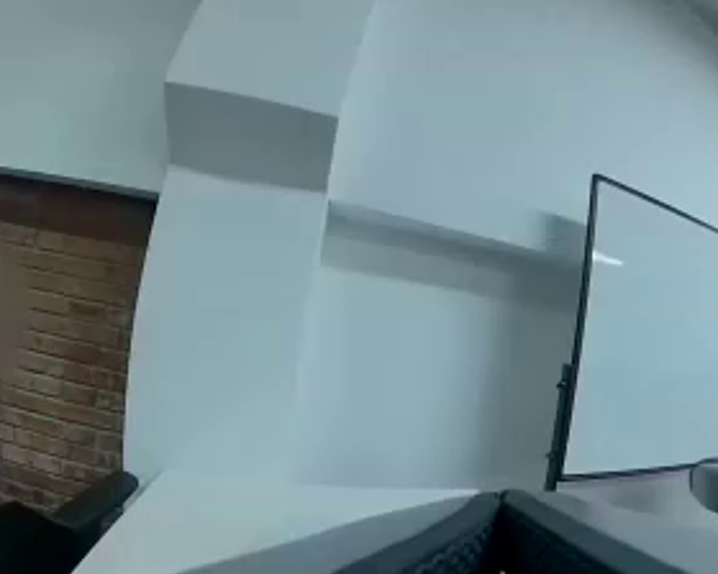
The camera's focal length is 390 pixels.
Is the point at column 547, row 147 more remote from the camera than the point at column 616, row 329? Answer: yes
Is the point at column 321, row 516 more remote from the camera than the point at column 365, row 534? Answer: yes
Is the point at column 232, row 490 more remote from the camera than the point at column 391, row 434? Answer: no
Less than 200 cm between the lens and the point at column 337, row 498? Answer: yes
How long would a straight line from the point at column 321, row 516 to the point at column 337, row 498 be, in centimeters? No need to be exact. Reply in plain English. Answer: ~11 cm
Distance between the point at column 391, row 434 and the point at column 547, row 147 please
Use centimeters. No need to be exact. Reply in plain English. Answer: Just about 105 cm.
